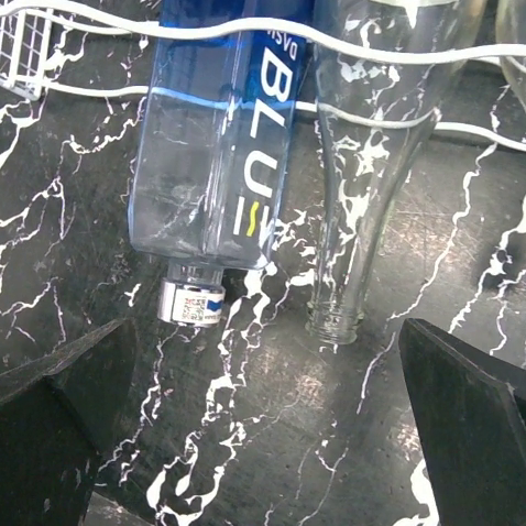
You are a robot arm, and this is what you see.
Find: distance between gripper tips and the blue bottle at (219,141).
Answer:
11.1 centimeters away.
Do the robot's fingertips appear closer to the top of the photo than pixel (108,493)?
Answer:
Yes.
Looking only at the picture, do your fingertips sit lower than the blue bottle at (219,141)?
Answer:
Yes.
